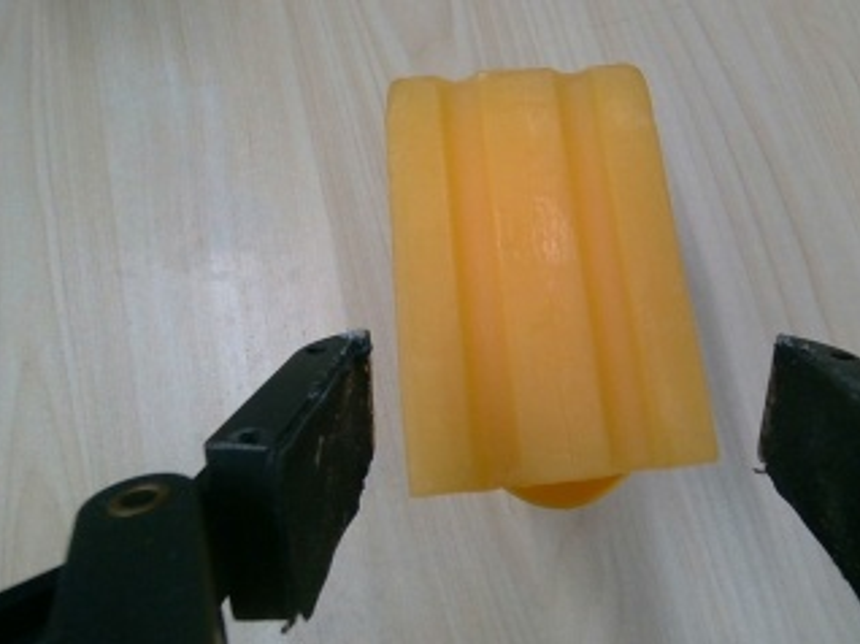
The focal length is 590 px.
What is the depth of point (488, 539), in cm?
20.8
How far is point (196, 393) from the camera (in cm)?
22.0
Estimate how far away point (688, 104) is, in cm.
25.8
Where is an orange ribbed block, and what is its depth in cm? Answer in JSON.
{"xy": [555, 399], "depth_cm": 13.4}
